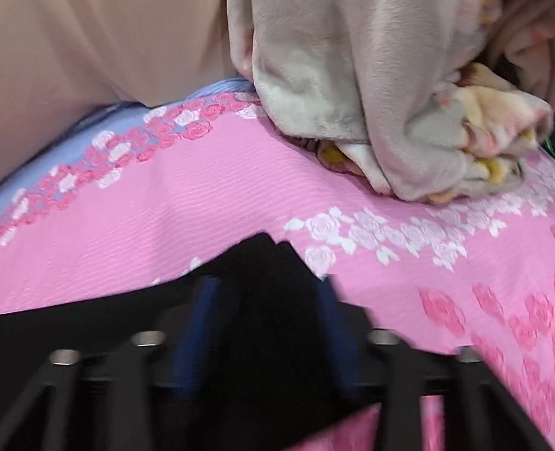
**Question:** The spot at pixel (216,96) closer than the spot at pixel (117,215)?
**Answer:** No.

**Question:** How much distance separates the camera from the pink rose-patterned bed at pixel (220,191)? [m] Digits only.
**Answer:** 0.269

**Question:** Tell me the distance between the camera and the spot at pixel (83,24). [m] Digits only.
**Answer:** 0.265

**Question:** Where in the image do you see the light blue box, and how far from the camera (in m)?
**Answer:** Not in view.

